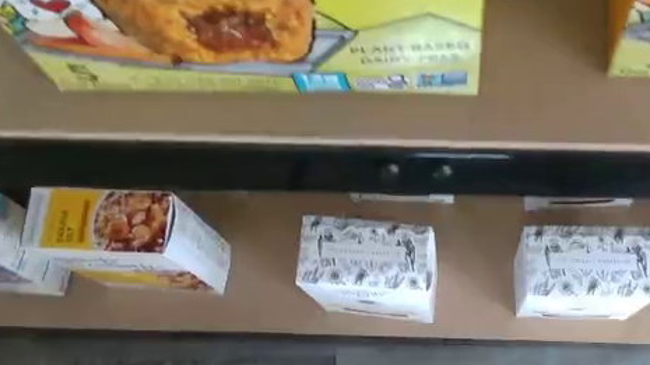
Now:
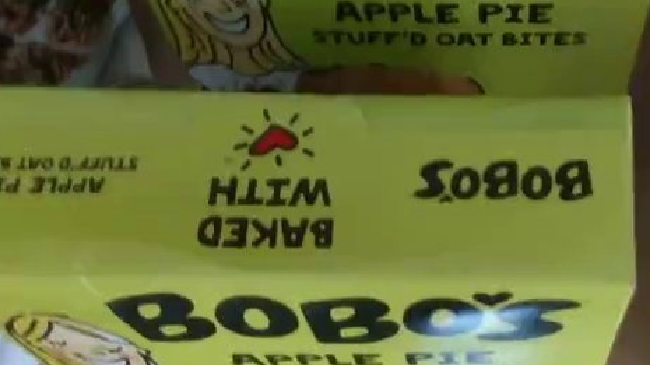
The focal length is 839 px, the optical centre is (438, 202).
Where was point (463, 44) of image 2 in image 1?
out of view
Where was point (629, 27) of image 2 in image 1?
out of view
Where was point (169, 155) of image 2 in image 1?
out of view
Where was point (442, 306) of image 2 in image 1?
out of view
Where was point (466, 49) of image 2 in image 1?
out of view
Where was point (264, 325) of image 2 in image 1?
out of view
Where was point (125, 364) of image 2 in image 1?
out of view
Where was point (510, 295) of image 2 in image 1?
out of view
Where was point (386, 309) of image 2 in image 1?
out of view
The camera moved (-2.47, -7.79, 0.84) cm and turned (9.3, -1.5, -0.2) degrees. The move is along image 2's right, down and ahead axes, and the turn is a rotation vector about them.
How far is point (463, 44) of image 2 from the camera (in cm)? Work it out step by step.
Same point in image 1: out of view, so can't triangulate
Estimated depth: about 27.8 cm
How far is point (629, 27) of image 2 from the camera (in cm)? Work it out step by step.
Same point in image 1: out of view, so can't triangulate
Estimated depth: about 26.8 cm
